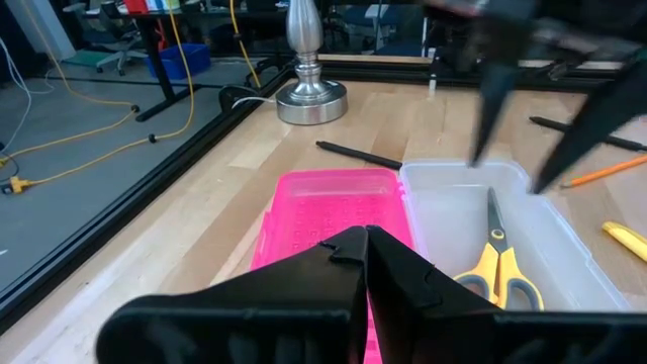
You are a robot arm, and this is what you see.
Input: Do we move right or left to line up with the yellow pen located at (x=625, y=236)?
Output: Right
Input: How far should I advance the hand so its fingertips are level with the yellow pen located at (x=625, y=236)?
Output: 7.0 inches
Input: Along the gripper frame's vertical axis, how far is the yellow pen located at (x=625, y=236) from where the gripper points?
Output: Down 3.7 inches
